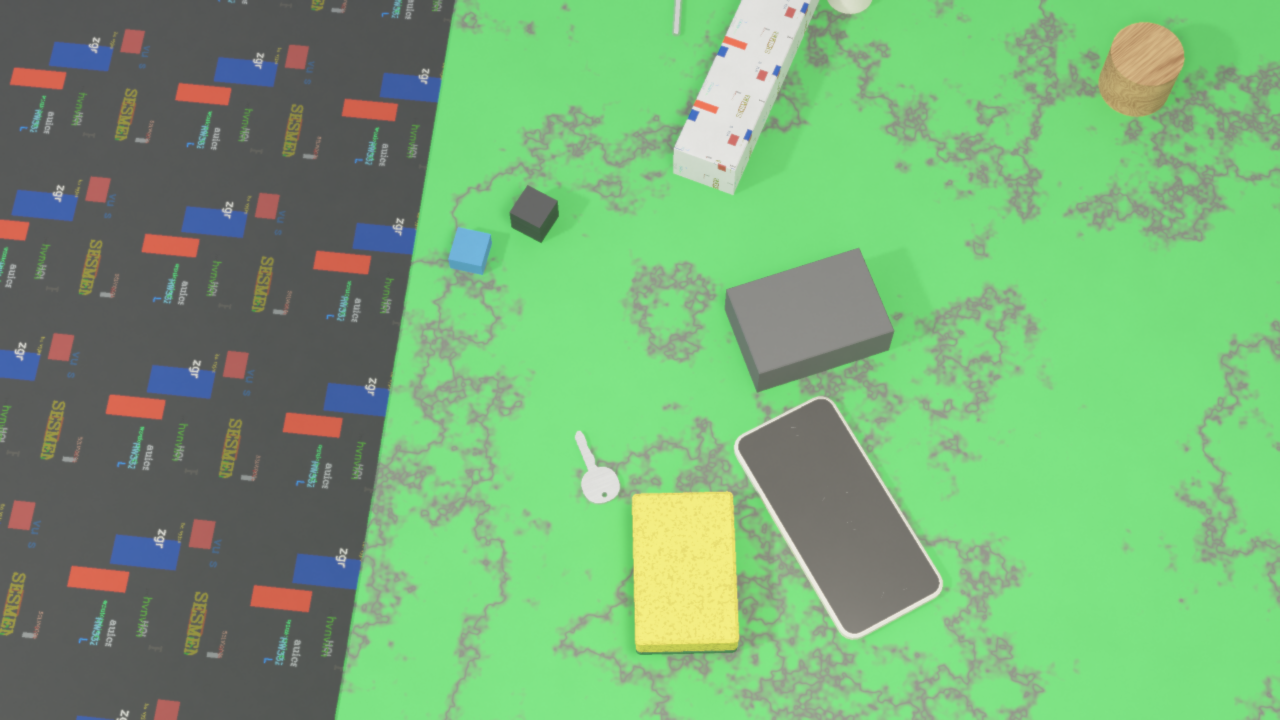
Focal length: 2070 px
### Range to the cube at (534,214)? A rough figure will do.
Approx. 5 feet.

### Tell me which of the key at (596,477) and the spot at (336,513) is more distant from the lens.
The spot at (336,513).

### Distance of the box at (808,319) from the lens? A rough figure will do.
Approx. 4 feet.

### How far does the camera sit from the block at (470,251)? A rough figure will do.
Approx. 5 feet.

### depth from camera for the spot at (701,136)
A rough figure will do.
Approx. 5 feet.

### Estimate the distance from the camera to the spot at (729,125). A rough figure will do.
Approx. 5 feet.

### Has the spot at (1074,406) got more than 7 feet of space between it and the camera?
No.

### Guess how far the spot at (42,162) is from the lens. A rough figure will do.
Approx. 7 feet.

